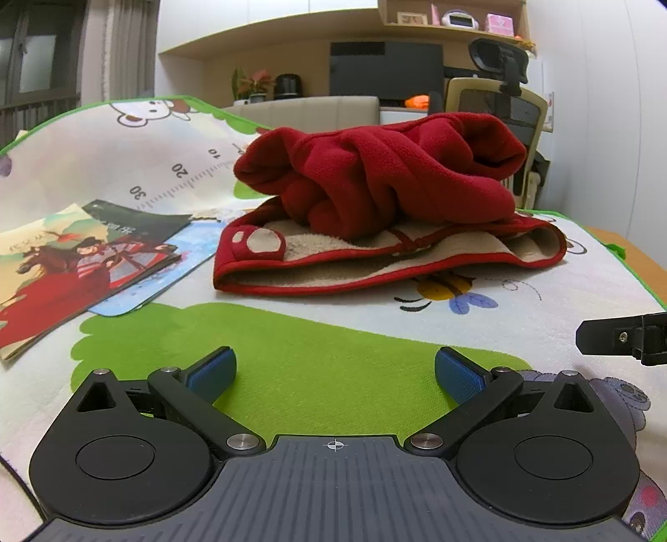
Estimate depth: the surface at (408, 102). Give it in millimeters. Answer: 1536
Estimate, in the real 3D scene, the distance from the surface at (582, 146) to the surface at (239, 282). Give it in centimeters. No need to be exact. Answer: 144
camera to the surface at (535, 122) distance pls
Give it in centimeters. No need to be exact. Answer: 98
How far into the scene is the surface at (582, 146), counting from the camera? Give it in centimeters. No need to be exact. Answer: 93
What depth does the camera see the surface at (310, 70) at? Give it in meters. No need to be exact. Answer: 1.75
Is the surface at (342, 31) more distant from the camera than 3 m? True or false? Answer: False
